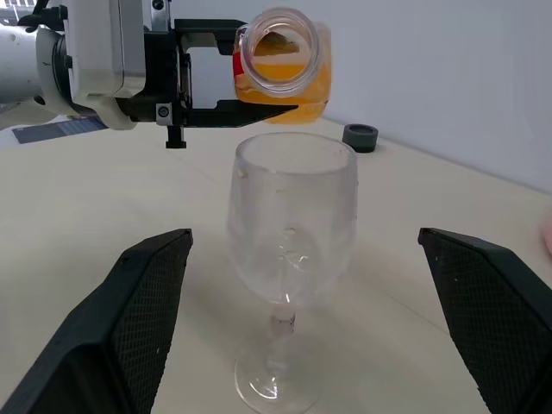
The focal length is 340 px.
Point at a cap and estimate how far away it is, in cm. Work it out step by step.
Pixel: (359, 135)
Edge pixels: (342, 138), (376, 138)
Apparent size = 376 - 342 = 34 px
True size: about 6.0 cm
Depth = focal length * true size / apparent size = 340 * 6.0 / 34 = 60.0 cm
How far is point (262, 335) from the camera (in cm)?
26.9
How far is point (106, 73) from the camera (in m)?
0.149
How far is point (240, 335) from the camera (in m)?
0.274
